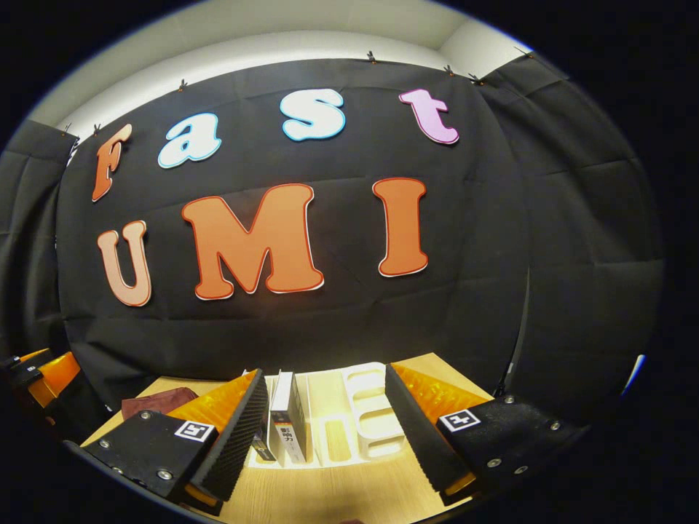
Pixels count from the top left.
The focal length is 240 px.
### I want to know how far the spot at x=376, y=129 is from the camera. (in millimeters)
Roughly 558 millimeters.

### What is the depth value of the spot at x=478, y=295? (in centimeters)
Roughly 70.6 centimeters.

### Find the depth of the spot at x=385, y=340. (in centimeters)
Roughly 70.7 centimeters.

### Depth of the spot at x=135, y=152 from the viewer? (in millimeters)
Roughly 400 millimeters.

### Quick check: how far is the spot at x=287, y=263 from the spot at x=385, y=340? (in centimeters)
Roughly 41.8 centimeters.

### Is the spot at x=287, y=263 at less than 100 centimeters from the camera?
Yep.

